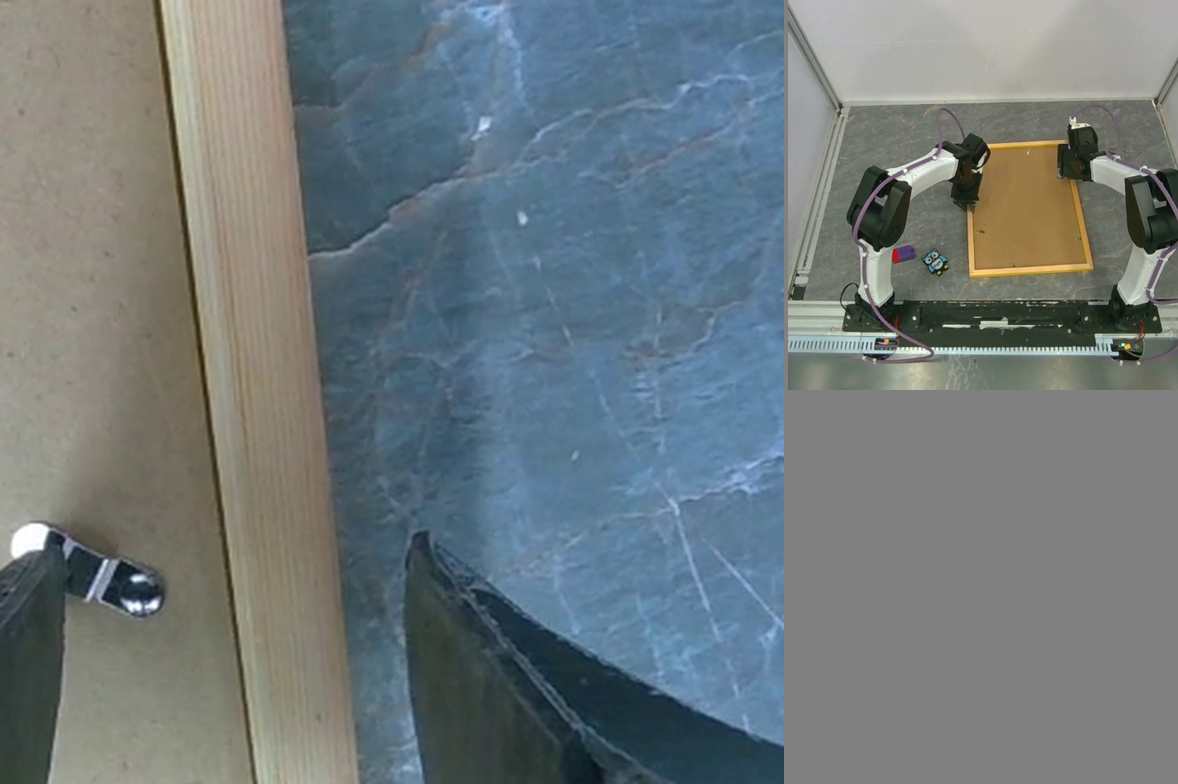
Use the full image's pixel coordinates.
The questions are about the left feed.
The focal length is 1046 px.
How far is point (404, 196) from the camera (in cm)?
15.4
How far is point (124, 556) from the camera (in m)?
0.163
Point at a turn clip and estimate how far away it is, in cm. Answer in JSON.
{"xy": [104, 577], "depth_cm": 16.2}
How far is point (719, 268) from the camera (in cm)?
15.7
